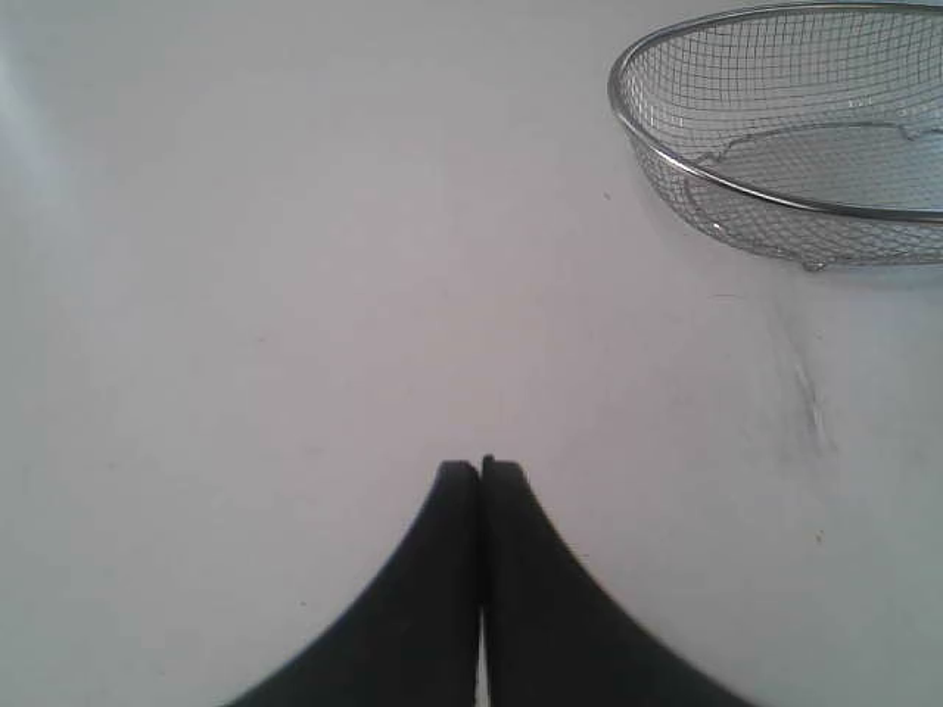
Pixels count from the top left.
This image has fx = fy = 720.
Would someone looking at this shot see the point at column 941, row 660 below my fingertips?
Yes
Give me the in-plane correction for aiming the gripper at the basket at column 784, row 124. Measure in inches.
Right: 7.4 in, up: 1.1 in
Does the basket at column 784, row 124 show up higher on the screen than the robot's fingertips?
Yes
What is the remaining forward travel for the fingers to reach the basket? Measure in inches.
14.0 in
